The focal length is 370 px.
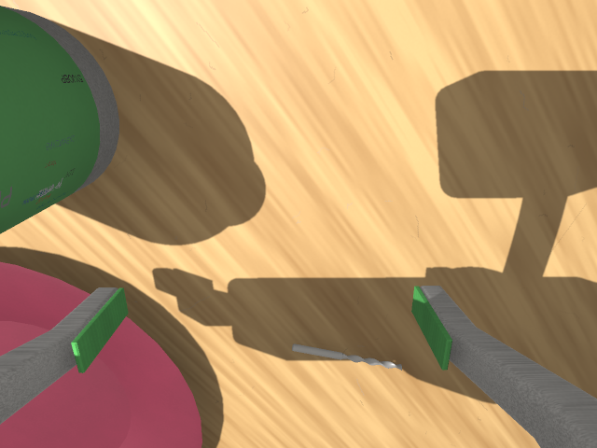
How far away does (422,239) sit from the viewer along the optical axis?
159mm

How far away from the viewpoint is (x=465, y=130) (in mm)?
141

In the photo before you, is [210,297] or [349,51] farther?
[210,297]

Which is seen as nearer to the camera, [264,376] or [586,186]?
[586,186]

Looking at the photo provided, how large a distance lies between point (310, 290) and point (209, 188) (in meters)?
0.064

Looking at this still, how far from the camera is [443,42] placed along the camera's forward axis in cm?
12.9

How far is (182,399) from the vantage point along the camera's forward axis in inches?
6.85

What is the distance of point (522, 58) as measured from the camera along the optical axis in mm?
131

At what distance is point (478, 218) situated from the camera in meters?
0.155

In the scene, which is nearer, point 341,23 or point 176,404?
point 341,23

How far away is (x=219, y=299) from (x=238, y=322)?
0.60 inches

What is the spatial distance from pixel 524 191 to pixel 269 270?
11.1cm

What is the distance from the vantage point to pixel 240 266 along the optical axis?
0.537ft

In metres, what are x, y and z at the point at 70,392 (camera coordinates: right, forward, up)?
(-0.115, 0.187, -0.085)

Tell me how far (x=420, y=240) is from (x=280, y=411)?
0.387 feet

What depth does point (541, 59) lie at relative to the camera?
13.2 cm

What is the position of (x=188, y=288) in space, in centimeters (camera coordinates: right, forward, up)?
(-5.0, 16.8, -2.9)

